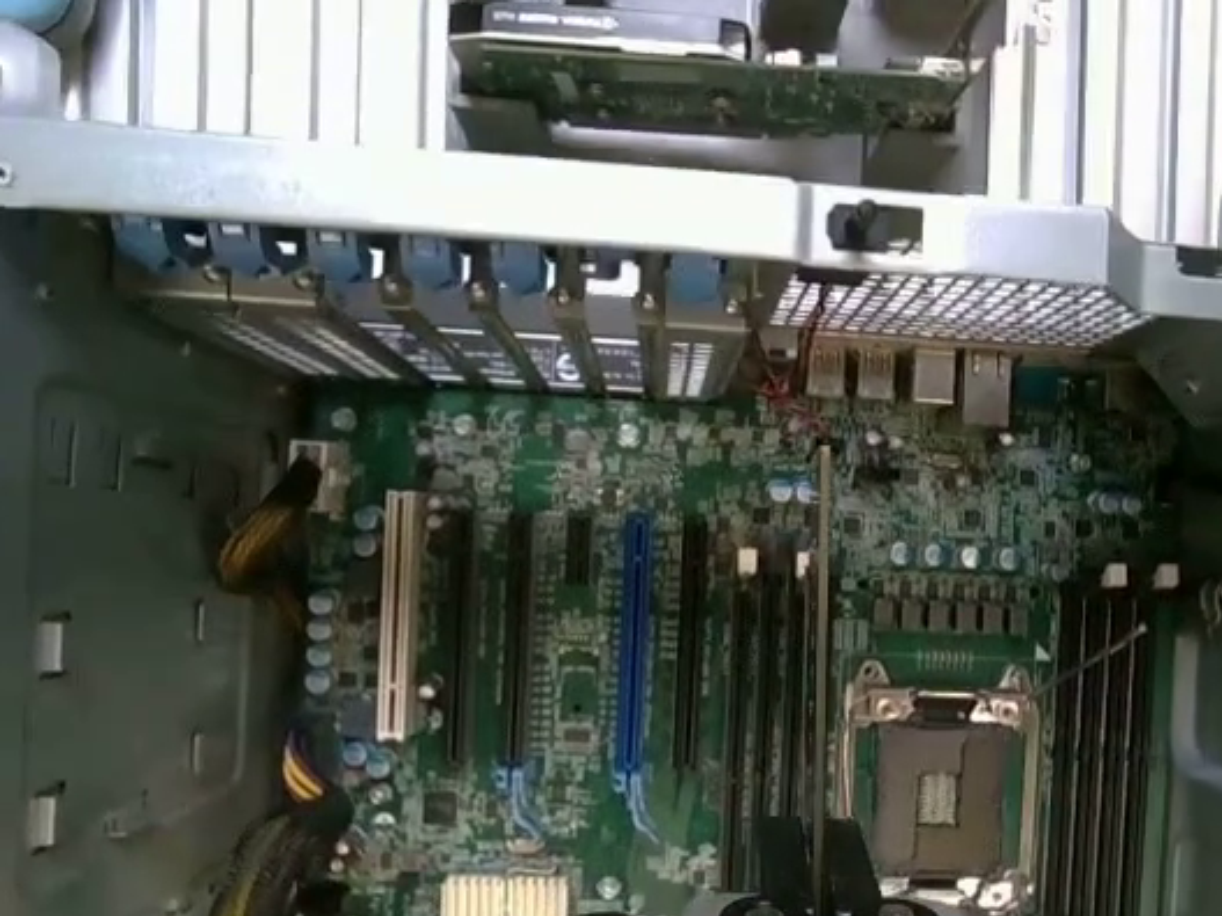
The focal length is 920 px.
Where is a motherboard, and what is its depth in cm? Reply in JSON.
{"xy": [564, 696], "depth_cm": 33.0}
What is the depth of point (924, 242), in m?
0.187
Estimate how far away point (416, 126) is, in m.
0.337
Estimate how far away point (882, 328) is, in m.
0.295
